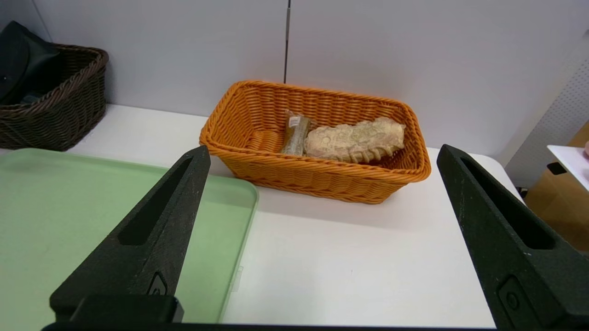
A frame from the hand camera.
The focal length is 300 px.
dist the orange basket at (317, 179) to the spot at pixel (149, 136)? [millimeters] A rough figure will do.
316
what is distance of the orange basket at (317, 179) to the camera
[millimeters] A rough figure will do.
393
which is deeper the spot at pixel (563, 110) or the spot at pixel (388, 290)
spot at pixel (563, 110)
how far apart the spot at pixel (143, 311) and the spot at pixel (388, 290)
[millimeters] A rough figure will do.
327
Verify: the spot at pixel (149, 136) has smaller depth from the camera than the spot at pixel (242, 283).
no
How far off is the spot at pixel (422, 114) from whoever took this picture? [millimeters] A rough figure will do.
513
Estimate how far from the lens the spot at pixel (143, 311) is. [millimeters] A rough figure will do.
62
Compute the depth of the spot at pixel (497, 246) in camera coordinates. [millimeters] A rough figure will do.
86
